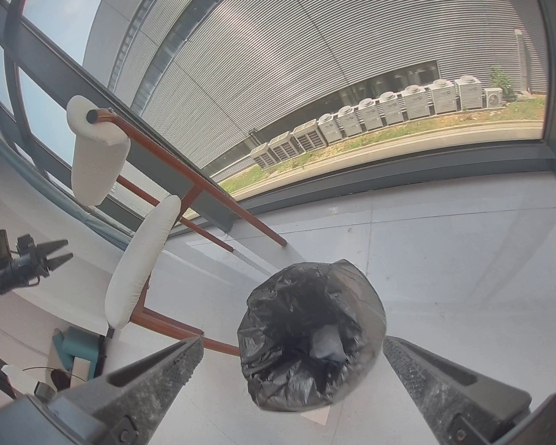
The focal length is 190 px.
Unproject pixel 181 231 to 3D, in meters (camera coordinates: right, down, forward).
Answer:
(-0.867, 0.069, 1.631)

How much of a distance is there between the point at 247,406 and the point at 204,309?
499 millimetres

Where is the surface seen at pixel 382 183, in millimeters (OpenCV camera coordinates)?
(352, -141, 593)

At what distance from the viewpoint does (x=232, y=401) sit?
458mm

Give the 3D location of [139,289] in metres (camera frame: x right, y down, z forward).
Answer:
(-0.284, 0.125, 0.325)

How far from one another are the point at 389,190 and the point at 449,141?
0.261 metres

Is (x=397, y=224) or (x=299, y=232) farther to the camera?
(x=299, y=232)

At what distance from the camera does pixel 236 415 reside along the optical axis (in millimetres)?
420

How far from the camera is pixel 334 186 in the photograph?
69.9 cm

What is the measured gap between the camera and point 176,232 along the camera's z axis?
1691 millimetres

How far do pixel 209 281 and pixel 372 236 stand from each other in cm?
80.3

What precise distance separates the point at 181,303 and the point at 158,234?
79.9 cm

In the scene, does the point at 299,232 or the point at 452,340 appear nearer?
the point at 452,340

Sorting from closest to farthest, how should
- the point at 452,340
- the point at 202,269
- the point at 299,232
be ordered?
the point at 452,340 → the point at 299,232 → the point at 202,269

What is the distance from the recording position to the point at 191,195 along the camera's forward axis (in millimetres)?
547

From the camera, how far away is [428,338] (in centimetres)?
29.3

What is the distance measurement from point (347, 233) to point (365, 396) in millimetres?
468

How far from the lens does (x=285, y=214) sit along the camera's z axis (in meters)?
0.865

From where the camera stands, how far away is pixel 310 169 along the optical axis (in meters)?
0.779

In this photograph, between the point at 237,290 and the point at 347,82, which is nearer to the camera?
the point at 347,82

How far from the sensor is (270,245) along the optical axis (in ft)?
2.642

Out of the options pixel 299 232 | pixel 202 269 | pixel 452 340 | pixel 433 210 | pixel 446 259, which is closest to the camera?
pixel 452 340

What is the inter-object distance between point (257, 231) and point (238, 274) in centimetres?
22.9
